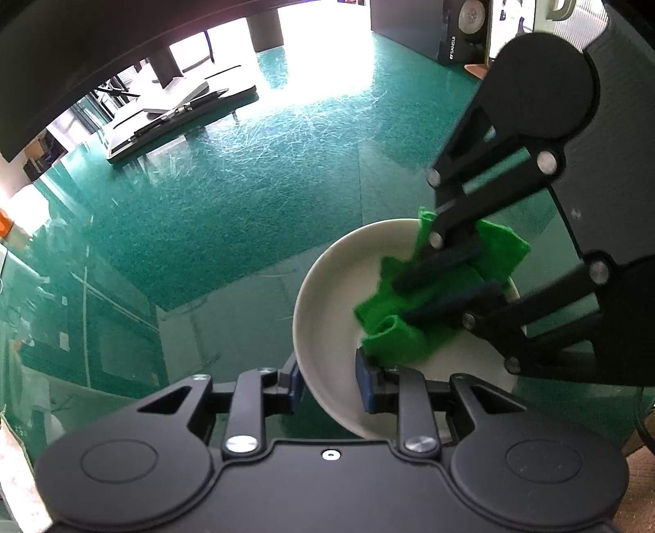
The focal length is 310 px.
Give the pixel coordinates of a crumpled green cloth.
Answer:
(392, 340)

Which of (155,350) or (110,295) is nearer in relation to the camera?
(155,350)

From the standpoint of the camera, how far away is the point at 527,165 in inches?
3.69

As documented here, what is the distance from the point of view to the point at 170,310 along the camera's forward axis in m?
0.201

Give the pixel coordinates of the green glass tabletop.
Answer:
(229, 213)

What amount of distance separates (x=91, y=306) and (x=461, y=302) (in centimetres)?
28.6

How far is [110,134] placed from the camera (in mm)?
321

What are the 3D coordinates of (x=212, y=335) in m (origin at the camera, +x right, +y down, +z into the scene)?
(-0.081, 0.035, 0.190)

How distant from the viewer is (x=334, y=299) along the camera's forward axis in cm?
14.9

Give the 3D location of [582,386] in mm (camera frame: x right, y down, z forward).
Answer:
(176, 73, 151)

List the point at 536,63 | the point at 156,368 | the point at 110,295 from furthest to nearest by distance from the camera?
the point at 110,295
the point at 156,368
the point at 536,63

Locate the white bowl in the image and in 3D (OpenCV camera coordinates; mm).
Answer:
(327, 312), at (-2, 14, 147)

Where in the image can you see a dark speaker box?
(466, 32)

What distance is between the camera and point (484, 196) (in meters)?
0.115

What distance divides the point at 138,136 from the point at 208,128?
10.5 cm

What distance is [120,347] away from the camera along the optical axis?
190 mm

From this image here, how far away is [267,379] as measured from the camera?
0.103m

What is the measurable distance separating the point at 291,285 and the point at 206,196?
12.4 cm

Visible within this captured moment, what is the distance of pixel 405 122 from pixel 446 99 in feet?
0.272

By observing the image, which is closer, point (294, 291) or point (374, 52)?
point (294, 291)

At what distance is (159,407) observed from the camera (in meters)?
0.074
